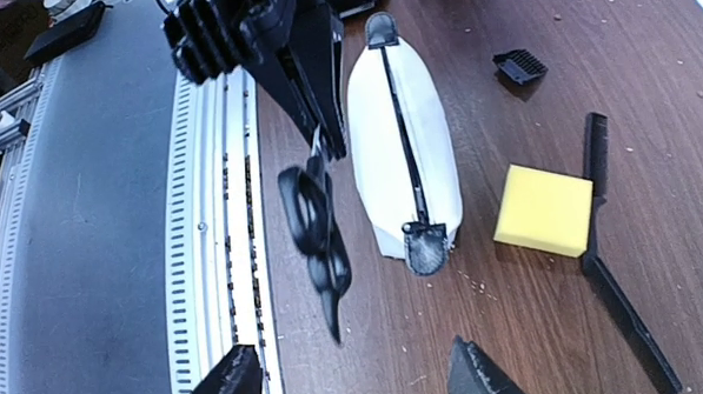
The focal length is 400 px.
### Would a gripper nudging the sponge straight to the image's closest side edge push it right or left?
right

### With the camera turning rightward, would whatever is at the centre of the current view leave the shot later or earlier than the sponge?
earlier

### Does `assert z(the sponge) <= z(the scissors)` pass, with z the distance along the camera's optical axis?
no

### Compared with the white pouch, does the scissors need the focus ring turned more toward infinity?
no

